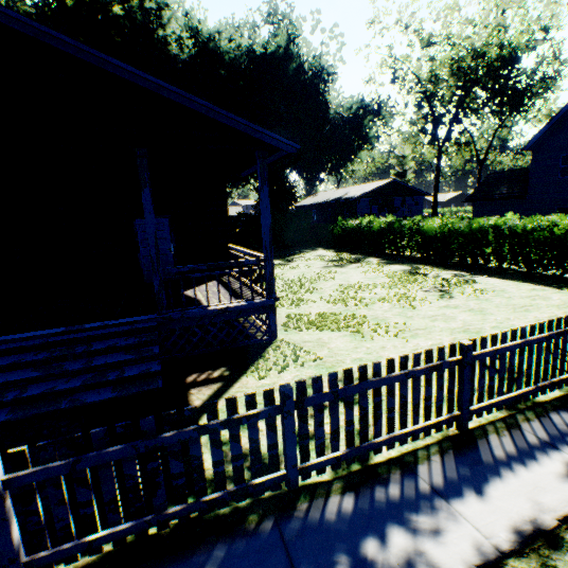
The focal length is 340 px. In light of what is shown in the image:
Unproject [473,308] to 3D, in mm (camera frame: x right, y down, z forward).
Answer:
(5649, 747, 9923)

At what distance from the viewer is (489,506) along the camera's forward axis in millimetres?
3319

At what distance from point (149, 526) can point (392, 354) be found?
5.37m

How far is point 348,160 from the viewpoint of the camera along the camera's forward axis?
150 ft

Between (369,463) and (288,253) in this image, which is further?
(288,253)

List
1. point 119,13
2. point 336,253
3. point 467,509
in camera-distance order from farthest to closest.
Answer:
point 119,13 > point 336,253 > point 467,509

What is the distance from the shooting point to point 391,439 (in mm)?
4170

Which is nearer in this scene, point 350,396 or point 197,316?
point 350,396

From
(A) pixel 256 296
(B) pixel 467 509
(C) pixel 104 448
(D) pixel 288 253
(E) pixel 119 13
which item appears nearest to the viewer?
(C) pixel 104 448

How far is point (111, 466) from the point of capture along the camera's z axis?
3.11 meters

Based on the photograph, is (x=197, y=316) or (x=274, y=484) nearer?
(x=274, y=484)

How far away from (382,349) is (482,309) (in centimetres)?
435

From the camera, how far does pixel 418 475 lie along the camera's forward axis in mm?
3776

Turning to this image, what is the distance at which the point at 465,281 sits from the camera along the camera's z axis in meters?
13.5

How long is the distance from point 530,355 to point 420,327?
3740 millimetres

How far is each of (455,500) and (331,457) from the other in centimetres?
131

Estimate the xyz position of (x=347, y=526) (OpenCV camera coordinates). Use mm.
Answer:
(608, 2318, 3232)

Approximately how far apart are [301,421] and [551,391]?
4.33m

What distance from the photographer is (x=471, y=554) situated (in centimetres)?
287

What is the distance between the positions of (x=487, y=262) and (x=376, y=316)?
923 centimetres

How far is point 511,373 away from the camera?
482 cm

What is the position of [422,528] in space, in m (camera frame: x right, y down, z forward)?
(1.30, 2.30, 3.15)

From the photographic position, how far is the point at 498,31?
11374mm
